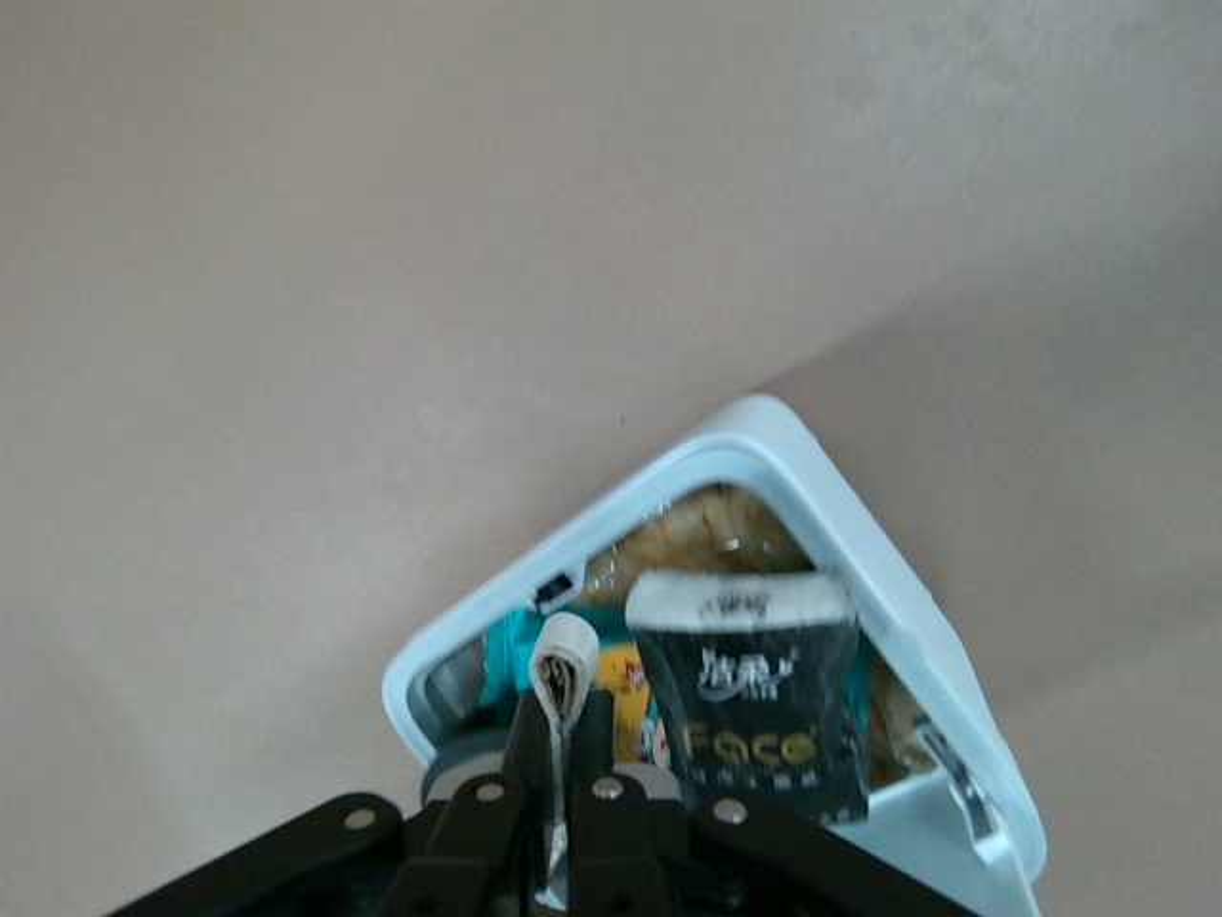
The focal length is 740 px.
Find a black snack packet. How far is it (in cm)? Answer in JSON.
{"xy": [745, 654], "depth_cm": 16.2}
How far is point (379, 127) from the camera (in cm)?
31.4
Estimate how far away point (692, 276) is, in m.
0.295
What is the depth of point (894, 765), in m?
0.215
